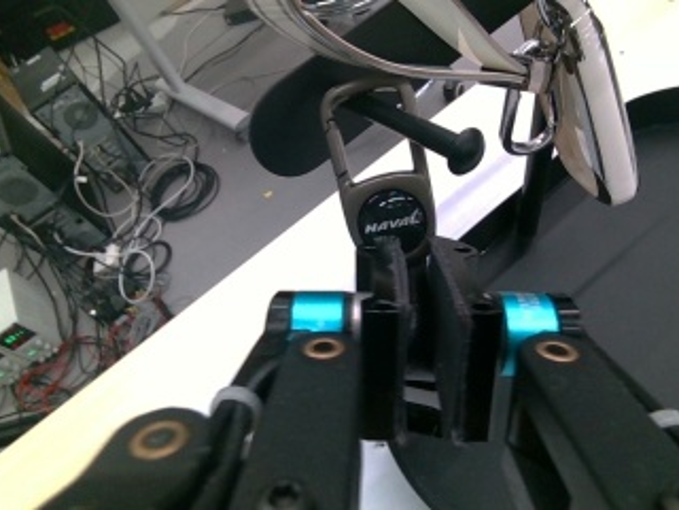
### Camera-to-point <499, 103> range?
0.356 metres.

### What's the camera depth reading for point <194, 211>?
1.333 metres.

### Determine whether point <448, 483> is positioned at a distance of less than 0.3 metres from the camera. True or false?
True.

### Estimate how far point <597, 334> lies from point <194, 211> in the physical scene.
1.239 metres.

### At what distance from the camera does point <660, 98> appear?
0.273 metres.

